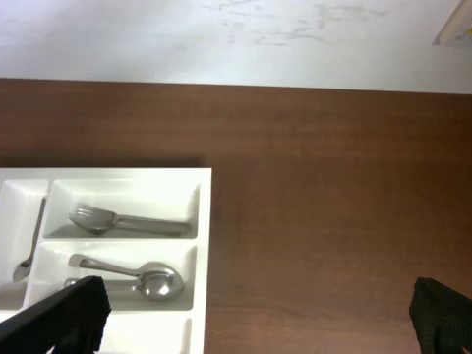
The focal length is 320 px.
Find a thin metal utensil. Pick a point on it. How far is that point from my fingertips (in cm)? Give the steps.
Where the fingertips would meet: at (254, 293), depth ≈ 9.5 cm
Thin metal utensil: at (97, 220), depth ≈ 53.2 cm
Ahead = object depth - fingertip depth = 53.2 - 9.5 = 43.7 cm
Right of the fingertips ≈ -26.4 cm
Down from the fingertips ≈ 4.1 cm
Total distance = sqrt(ahead^2 + right^2 + down^2) = sqrt(43.7^2 + (-26.4)^2 + 4.1^2) = 51.2 cm
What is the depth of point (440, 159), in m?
0.591
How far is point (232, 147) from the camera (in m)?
0.596
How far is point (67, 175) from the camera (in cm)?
51.9
